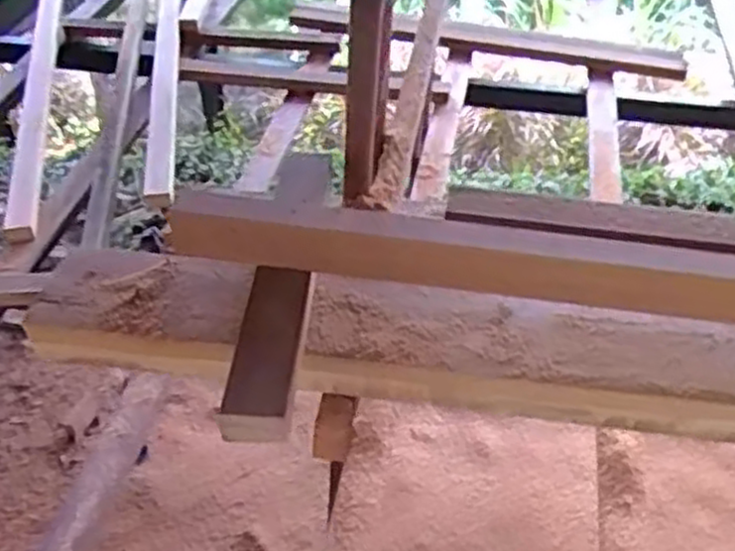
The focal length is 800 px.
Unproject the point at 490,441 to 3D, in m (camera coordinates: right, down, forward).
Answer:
(0.415, 0.560, 2.675)

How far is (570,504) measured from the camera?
2477mm

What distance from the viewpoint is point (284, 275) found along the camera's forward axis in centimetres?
98.2

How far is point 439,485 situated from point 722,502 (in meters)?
0.898

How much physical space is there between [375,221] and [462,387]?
22.0cm

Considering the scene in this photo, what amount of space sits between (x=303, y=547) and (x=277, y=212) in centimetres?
165.1

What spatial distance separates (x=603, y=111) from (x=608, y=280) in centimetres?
185.7

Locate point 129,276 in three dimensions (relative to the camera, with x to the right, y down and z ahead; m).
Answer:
(-0.315, 0.002, 1.061)

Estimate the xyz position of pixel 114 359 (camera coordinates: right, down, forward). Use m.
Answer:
(-0.324, 0.107, 1.027)

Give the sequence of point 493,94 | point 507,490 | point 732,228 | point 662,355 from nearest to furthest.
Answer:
point 662,355 → point 732,228 → point 507,490 → point 493,94

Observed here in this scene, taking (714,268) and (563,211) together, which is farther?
(563,211)

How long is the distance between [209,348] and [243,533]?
168.5cm

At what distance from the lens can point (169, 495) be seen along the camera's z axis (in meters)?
2.617

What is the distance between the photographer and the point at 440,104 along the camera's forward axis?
2.714 metres

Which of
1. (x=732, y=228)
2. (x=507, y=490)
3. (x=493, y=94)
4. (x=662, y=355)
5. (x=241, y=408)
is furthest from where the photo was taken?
(x=493, y=94)

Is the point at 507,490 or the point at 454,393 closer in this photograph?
the point at 454,393

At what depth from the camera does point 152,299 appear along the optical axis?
101.8cm

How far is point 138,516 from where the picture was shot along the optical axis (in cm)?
258.1

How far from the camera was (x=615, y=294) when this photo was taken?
3.248ft

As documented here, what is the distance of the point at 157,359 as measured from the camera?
1009 mm

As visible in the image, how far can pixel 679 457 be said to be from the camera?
2.560 meters

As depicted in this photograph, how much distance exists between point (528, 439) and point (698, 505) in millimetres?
559

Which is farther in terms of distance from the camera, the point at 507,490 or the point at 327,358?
the point at 507,490
